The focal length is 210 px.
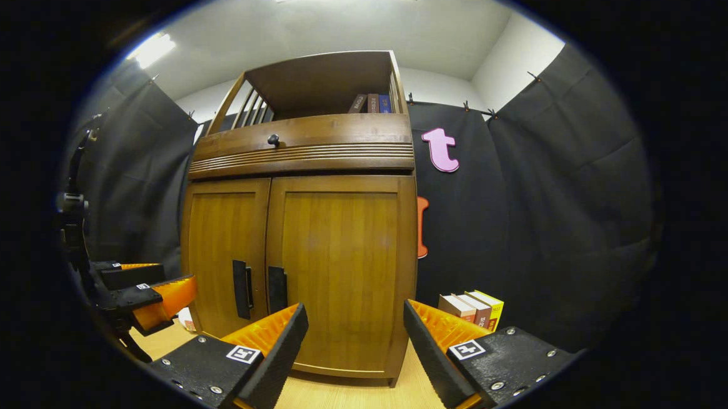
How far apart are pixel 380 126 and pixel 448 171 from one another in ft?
1.791

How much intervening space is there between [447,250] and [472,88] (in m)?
1.709

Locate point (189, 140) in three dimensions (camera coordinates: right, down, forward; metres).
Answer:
(-0.974, -0.425, 0.742)

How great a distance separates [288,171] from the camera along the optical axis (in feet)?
1.261

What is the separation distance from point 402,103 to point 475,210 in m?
0.594

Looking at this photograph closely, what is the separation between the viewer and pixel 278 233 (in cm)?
36.0

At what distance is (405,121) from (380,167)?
0.141m

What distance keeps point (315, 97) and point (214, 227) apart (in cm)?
65.8

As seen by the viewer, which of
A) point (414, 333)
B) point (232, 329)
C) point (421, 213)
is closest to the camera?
point (414, 333)

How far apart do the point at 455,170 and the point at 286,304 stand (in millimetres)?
843

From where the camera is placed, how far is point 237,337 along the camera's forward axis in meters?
0.074

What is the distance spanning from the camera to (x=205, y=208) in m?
0.383

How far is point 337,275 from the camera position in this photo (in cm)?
33.9

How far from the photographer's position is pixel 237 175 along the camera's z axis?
39.9cm

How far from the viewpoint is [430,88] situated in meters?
1.336

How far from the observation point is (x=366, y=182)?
1.199 ft

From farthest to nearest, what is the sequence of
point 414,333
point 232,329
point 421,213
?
point 421,213 > point 232,329 > point 414,333

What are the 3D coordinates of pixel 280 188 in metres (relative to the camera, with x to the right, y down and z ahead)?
(-0.167, -0.038, 0.377)

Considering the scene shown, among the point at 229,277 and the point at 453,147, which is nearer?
the point at 229,277

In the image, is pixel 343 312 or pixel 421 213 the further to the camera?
pixel 421 213

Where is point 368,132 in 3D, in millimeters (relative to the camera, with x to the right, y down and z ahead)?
(12, -170, 388)

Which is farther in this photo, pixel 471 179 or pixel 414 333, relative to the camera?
pixel 471 179

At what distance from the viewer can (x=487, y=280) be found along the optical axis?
2.217 feet
